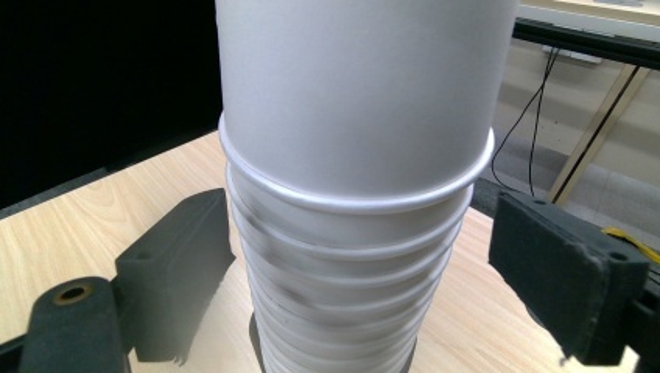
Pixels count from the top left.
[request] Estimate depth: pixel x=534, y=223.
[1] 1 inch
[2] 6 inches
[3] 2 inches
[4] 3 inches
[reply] 4
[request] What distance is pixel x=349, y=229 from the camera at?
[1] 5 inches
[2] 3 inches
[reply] 2
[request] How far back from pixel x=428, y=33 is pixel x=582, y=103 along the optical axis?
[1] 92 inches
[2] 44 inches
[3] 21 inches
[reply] 2
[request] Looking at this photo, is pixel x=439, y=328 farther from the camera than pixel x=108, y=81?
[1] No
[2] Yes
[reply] 1
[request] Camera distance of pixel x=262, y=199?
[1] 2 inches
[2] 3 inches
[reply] 2
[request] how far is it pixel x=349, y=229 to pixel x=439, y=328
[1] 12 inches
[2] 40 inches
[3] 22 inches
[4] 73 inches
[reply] 1
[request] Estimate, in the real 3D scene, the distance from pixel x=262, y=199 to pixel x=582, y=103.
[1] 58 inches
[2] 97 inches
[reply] 1
